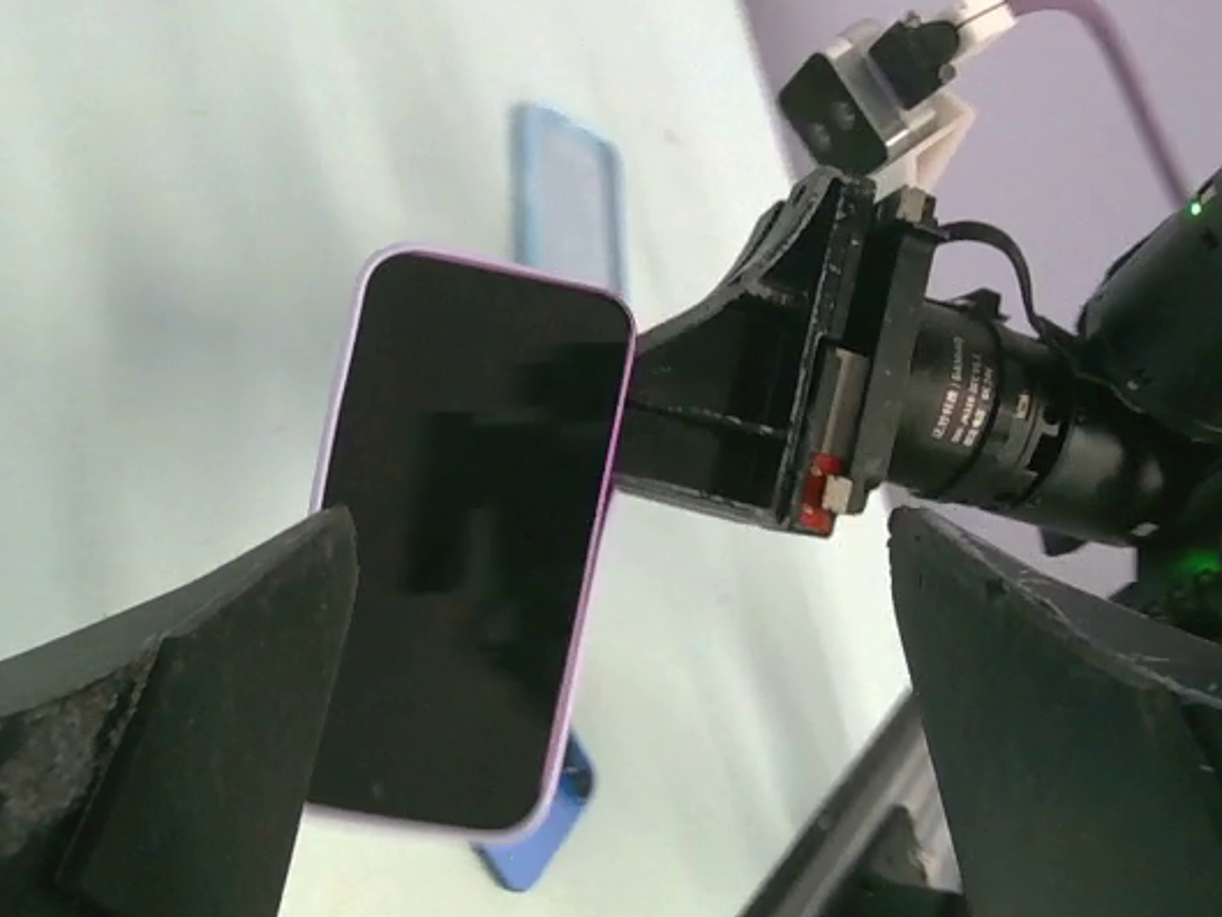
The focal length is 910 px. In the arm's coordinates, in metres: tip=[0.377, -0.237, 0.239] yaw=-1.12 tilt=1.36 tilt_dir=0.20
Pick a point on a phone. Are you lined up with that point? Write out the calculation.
Phone: pixel (472, 426)
Spot straight below the gripper: (93, 645)
Error right in the picture ≈ 0.027 m
Error up in the picture ≈ 0.045 m
Picture right, in the arm's axes = (cos(yaw), sin(yaw)) = (cos(-1.12), sin(-1.12)) = (0.436, -0.900)
Picture up, in the arm's axes = (-sin(yaw), cos(yaw)) = (0.900, 0.436)
Move = error right × picture right + error up × picture up = 0.027 × (0.436, -0.900) + 0.045 × (0.900, 0.436) = (0.052, -0.005) m
New position = tip + move = (0.377, -0.237) + (0.052, -0.005) = (0.429, -0.242) m
Length of the move = √(0.052² + (-0.005)²) = 0.052 m
Lined up (within 0.02 m)? 0.052 ≥ 0.02, so no
